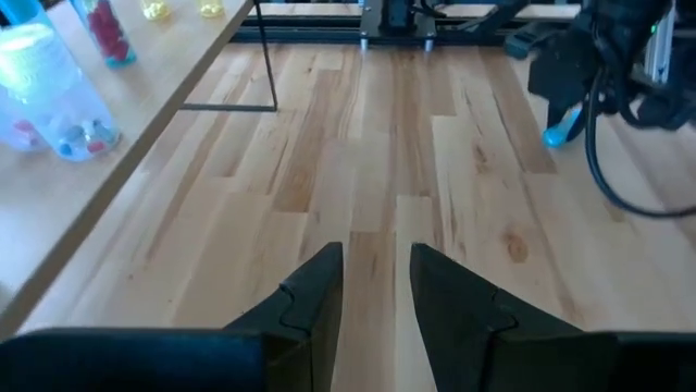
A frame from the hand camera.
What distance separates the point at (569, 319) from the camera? ~27.2 centimetres
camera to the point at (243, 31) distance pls ~61.1 centimetres
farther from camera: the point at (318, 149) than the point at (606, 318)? yes
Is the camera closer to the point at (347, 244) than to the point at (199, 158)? yes
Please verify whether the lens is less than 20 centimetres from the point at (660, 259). no
